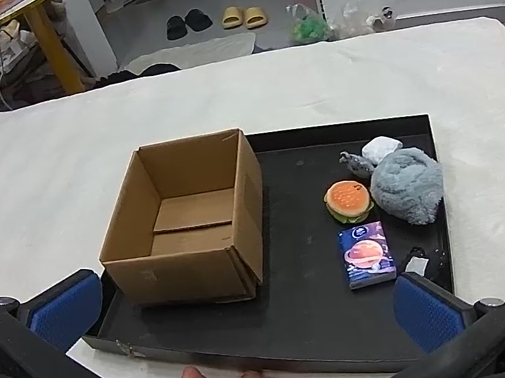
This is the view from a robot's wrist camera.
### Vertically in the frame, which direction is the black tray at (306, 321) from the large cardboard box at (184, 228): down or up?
down

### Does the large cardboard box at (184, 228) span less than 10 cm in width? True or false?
false

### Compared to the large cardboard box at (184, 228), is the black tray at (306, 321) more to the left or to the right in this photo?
right

